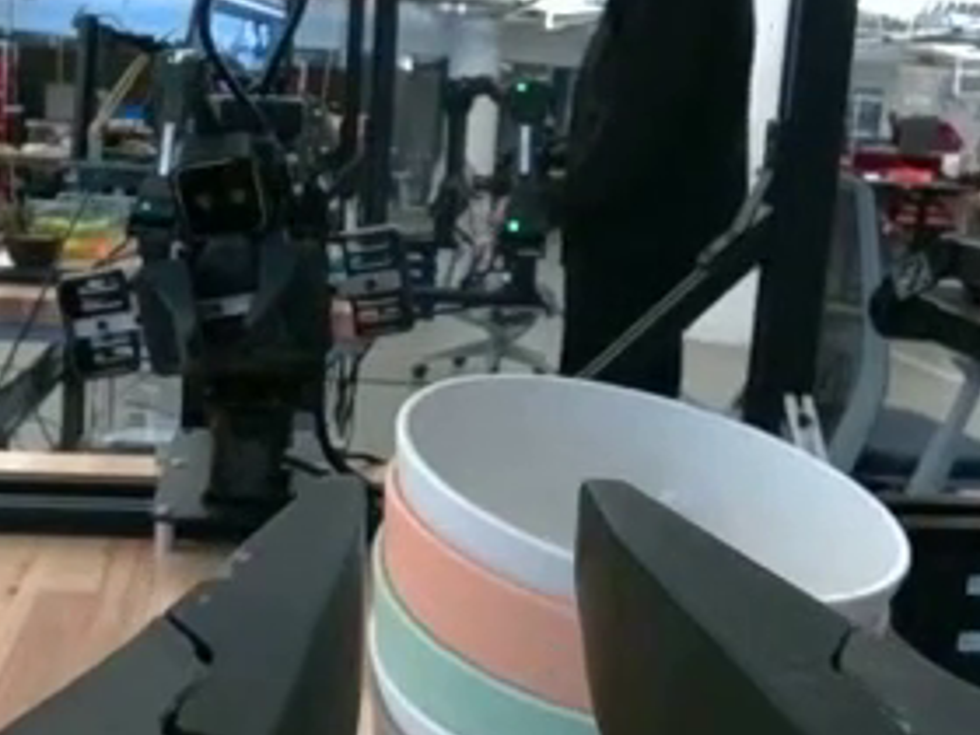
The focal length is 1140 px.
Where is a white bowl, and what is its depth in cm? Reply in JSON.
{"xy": [505, 439], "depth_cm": 39.2}
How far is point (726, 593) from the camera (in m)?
0.08
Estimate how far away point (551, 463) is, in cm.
39.8
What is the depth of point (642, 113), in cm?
185.0
